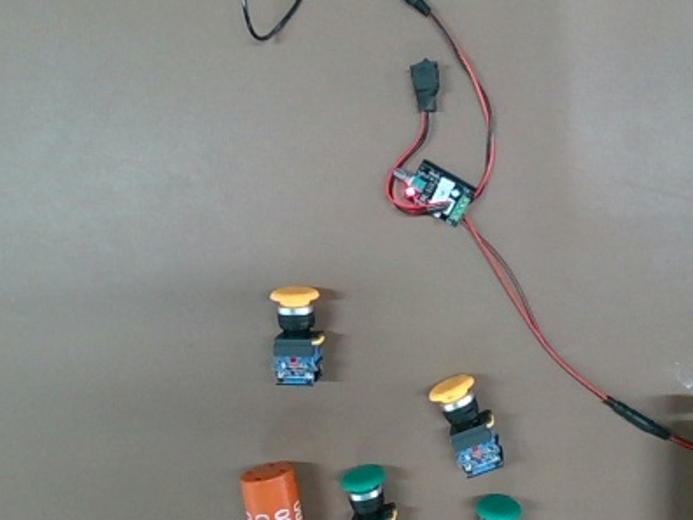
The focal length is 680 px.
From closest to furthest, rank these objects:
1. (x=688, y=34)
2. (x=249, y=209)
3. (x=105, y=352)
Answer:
(x=688, y=34), (x=249, y=209), (x=105, y=352)

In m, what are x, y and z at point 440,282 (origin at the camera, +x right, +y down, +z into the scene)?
(0.078, 0.019, 0.555)

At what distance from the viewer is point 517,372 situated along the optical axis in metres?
0.546

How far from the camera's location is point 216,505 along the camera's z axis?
0.617 metres

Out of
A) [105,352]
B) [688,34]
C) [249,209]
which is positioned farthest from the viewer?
[105,352]

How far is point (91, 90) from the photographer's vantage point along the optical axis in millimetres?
607

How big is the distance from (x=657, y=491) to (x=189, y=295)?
43.1 cm

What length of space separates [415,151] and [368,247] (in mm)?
87

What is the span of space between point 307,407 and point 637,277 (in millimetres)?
298

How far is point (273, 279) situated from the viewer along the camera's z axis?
0.586m

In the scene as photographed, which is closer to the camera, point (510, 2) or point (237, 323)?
point (510, 2)

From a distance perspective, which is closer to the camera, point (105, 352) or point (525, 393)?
point (525, 393)

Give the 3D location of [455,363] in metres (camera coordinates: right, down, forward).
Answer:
(0.092, 0.087, 0.558)

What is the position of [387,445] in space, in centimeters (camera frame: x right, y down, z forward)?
(3.6, 16.0, 57.7)

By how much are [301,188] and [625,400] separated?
319 millimetres

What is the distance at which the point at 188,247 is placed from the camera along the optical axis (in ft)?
1.970

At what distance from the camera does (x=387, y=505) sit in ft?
1.889

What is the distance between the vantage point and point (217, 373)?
0.605 metres

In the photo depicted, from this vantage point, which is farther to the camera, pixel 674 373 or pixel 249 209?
pixel 249 209

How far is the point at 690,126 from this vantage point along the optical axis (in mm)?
500

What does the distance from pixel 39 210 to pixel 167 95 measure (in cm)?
15.4

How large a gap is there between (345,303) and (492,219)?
0.462ft

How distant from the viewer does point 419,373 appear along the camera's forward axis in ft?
1.855
